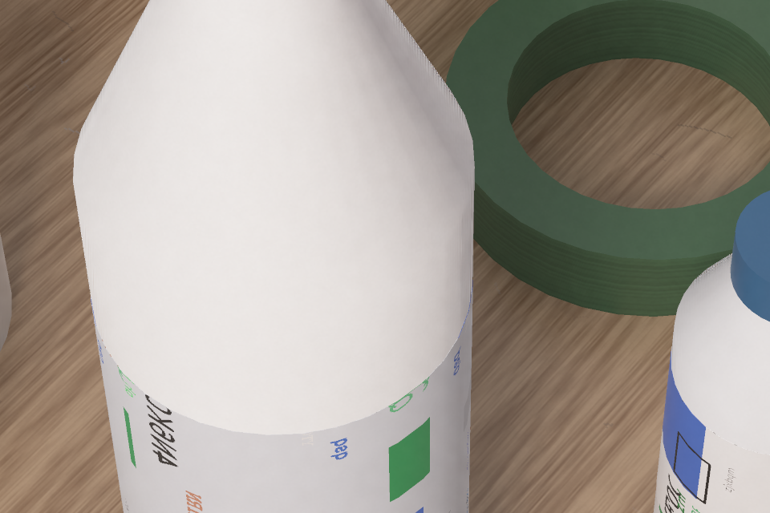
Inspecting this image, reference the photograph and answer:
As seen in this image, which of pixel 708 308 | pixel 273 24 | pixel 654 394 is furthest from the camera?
pixel 654 394

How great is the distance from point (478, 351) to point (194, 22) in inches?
10.42

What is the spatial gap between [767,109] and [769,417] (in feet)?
0.582

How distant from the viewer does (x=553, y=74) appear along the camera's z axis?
79.1 centimetres

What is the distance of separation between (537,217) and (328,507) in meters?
0.192

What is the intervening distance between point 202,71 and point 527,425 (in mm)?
253

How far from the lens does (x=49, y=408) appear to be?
724 mm

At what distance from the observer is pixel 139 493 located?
1.895ft

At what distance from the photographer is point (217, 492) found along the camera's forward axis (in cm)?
55.4

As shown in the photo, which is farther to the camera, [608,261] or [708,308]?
[608,261]

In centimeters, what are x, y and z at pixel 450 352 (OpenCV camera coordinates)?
(1.3, 1.9, 54.7)

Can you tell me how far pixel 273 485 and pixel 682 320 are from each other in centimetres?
12.9

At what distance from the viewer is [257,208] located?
0.496m

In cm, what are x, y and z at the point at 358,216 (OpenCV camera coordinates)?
(-0.5, -0.7, 50.1)

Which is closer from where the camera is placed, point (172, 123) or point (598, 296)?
point (172, 123)

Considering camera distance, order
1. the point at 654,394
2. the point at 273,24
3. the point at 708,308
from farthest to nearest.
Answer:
the point at 654,394 > the point at 708,308 > the point at 273,24

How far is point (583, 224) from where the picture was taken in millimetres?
729

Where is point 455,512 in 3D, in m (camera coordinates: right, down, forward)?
(0.015, 0.054, 0.596)

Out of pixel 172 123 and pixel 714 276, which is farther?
pixel 714 276

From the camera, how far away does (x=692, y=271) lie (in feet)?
2.382

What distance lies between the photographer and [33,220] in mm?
763

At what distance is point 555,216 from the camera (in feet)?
2.397

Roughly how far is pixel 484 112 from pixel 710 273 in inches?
5.25
